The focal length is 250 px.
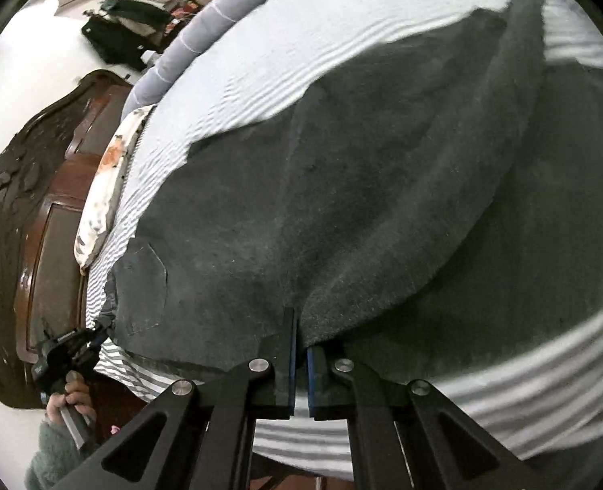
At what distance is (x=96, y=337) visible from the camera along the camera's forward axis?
0.916 ft

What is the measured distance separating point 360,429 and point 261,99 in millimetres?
309

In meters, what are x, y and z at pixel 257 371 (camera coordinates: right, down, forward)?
(-0.015, 0.042, 0.074)

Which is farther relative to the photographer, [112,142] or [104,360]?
[112,142]

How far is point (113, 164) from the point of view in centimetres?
62.5

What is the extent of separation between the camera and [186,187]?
23.6cm

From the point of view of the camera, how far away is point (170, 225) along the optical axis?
0.795ft

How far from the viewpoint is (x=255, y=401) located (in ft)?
0.21

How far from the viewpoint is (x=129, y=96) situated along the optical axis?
0.85 m

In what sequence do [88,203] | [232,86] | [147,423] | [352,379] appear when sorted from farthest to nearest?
[88,203] → [232,86] → [352,379] → [147,423]

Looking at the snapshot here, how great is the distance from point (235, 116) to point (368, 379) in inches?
12.40

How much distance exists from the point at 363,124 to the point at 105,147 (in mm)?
1502

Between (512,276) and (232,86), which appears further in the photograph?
(232,86)

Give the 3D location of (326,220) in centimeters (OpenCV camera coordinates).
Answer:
(1.3, -1.4, 13.4)

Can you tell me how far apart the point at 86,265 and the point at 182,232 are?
0.85m

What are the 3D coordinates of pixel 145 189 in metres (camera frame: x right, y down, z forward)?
(-0.323, -0.117, 0.432)

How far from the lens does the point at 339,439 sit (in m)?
0.14

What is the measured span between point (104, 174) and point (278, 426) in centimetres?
84.8

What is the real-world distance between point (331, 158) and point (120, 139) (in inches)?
36.90

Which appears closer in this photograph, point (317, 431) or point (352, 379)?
point (352, 379)

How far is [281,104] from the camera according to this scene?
228mm

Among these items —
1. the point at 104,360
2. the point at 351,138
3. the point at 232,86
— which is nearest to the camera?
the point at 351,138

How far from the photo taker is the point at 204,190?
0.22 meters
